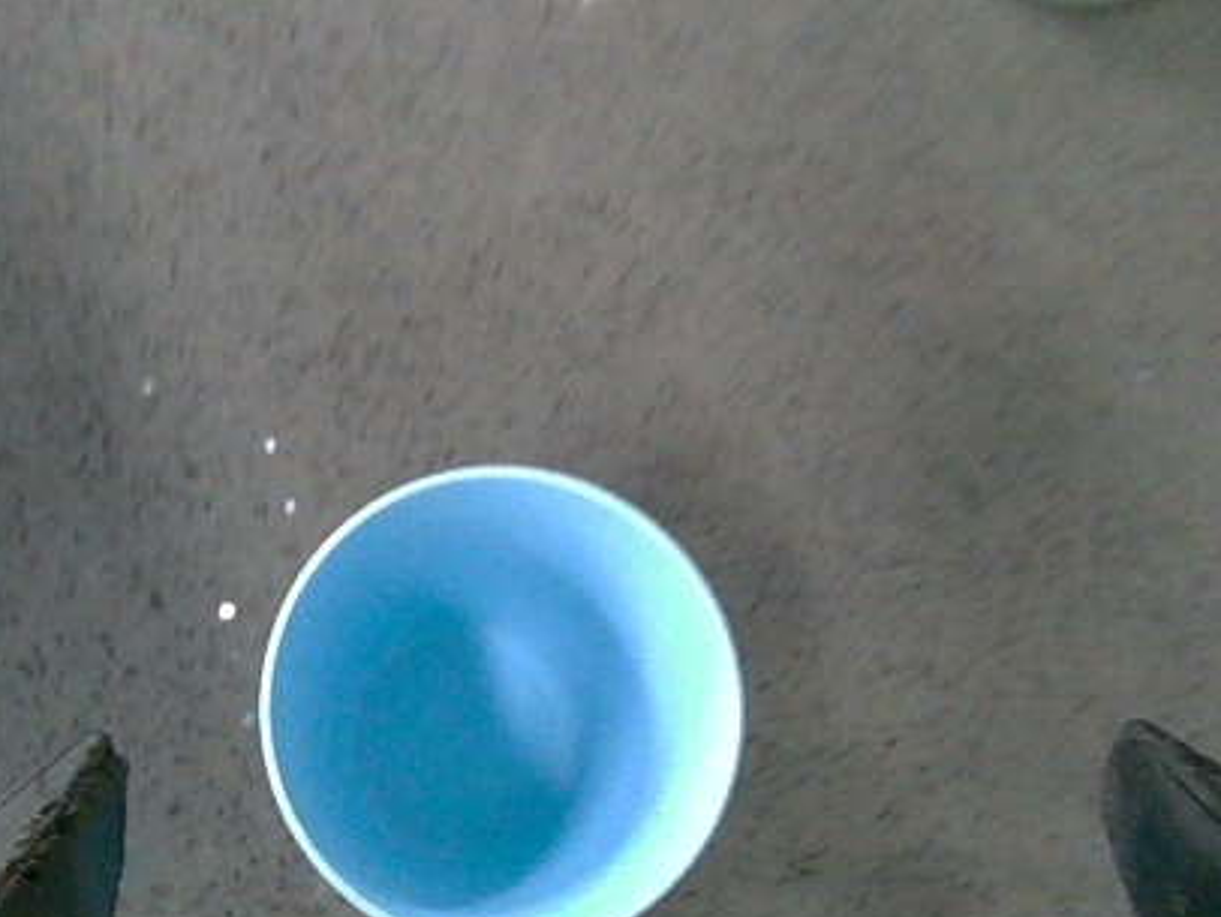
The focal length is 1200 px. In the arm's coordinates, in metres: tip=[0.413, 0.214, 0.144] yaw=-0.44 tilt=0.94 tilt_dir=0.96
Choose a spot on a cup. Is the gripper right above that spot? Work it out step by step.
Cup: at (500, 711)
Where the gripper would land: (395, 880)
Error right in the image ≈ 0.031 m
Error up in the image ≈ 0.044 m
Image right, in the arm's axes = (cos(yaw), sin(yaw)) = (cos(-0.44), sin(-0.44)) = (0.905, -0.426)
Image up, in the arm's axes = (-sin(yaw), cos(yaw)) = (0.426, 0.905)
Move = error right × image right + error up × image up = 0.031 × (0.905, -0.426) + 0.044 × (0.426, 0.905) = (0.047, 0.027) m
Goal = tip + move = (0.413, 0.214) + (0.047, 0.027) = (0.460, 0.241) m
Distance to move = √(0.047² + 0.027²) = 0.054 m
Lined up (within 0.02 m)? 0.054 ≥ 0.02, so no
